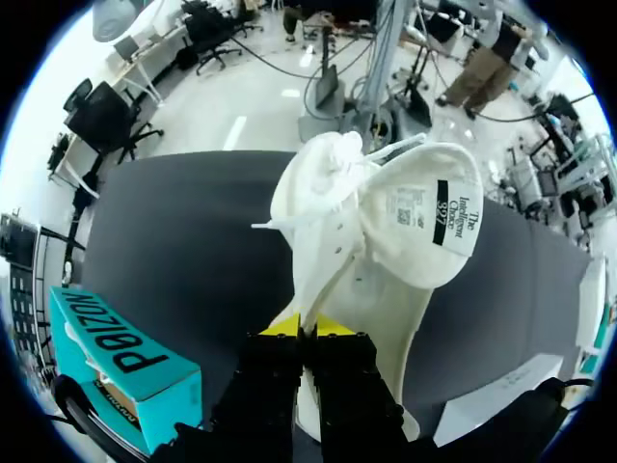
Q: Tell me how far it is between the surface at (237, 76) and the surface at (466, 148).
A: Roughly 234.5 cm.
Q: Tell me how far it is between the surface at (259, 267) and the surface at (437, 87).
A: Roughly 236.9 cm.
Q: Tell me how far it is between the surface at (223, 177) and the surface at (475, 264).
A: Roughly 48.1 cm.
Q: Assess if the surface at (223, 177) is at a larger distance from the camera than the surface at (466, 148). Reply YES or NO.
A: NO.
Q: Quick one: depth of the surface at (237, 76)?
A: Roughly 159.1 cm.
